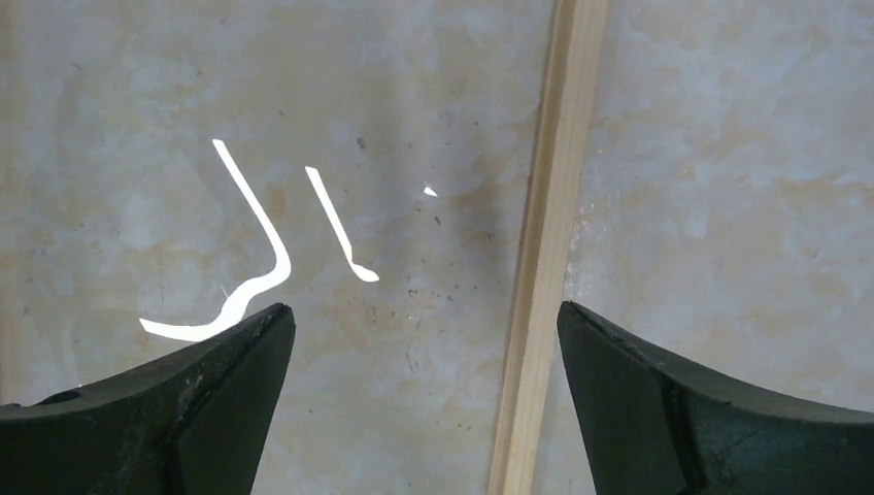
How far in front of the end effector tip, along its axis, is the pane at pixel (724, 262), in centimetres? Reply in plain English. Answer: The fingertips would draw level with the pane at pixel (724, 262) after a forward move of 6.3 centimetres.
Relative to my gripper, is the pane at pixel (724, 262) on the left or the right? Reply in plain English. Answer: With respect to the fingers, the pane at pixel (724, 262) is located on the right.
